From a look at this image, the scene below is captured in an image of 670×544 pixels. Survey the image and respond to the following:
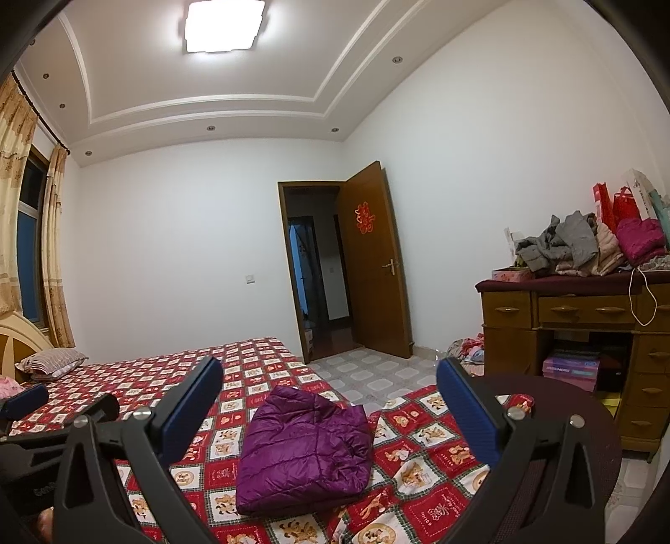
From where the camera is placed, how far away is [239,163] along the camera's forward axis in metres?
2.627

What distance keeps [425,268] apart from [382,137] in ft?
4.839

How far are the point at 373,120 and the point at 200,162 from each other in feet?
6.665

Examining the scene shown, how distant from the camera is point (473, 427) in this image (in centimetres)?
7.6

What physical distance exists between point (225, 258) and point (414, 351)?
7.169 feet

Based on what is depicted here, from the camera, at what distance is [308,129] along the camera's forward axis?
9.008ft

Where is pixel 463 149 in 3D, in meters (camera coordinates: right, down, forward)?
(1.021, -1.018, 1.529)

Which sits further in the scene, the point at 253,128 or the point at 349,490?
the point at 253,128

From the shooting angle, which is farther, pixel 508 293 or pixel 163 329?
pixel 163 329

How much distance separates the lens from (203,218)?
2.451 meters

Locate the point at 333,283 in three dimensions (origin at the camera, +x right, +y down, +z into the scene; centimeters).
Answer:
(12.0, -3.5, 479.9)

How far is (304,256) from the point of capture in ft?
14.936

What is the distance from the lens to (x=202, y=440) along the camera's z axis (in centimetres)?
52.6

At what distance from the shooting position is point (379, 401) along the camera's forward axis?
1.724 metres

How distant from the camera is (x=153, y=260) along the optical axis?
7.237 ft

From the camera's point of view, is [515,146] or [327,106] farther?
[327,106]

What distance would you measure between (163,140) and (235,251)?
165.5 centimetres
